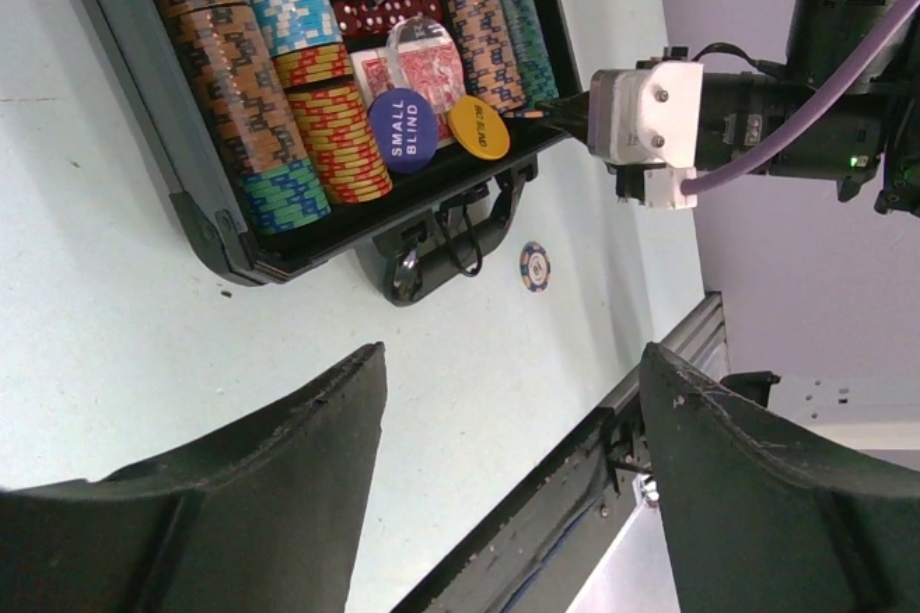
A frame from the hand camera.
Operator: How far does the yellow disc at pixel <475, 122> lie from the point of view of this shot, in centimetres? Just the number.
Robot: 39.0
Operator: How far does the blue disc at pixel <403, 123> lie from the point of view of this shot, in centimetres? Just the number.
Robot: 33.9
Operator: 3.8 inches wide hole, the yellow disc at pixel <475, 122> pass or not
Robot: Yep
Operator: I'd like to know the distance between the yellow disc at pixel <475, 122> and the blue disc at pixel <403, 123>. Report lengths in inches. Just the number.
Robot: 2.5
